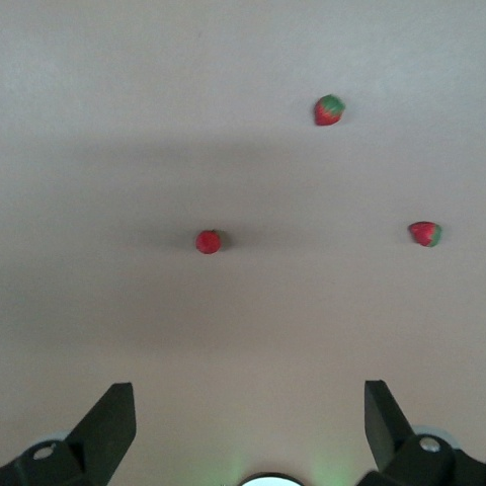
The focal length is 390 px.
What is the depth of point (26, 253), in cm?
55.2
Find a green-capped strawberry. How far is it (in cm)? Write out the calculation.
Location: (328, 110)
Opposite edges: (315, 109), (343, 109)
Span in the image = 343 - 315 = 28 px
Physical span ~ 3.2 cm
Distance = focal length * physical span / span in the image = 390 * 3.2 / 28 = 44.6 cm
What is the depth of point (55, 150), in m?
0.499
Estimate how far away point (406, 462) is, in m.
0.098
